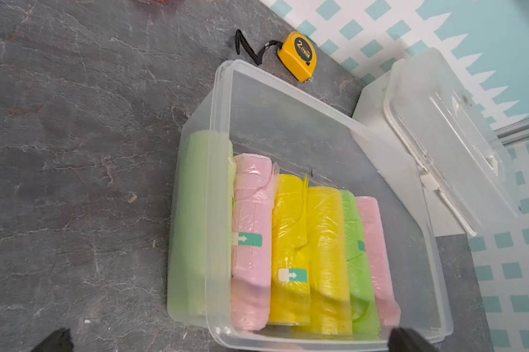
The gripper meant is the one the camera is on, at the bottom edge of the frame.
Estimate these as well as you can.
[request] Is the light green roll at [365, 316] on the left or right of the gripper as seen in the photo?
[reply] right
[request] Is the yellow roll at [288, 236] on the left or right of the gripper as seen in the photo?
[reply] right
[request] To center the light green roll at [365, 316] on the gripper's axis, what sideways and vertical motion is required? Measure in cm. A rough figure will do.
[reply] right 14 cm, down 18 cm
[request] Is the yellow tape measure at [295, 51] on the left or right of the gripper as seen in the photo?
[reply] right
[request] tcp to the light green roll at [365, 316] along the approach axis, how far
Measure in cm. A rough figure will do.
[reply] 16 cm
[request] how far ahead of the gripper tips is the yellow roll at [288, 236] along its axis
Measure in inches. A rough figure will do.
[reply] 7 in
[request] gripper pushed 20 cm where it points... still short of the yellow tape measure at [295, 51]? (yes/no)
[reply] yes
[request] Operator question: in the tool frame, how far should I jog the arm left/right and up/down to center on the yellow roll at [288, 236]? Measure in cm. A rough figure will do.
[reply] right 6 cm, down 9 cm
